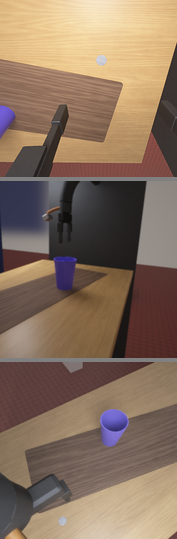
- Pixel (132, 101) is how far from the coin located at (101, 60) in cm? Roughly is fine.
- 13 centimeters
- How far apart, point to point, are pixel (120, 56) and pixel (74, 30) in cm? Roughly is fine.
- 10 centimeters
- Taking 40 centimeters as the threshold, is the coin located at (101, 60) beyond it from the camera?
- no
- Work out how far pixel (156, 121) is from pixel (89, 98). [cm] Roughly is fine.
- 37 centimeters
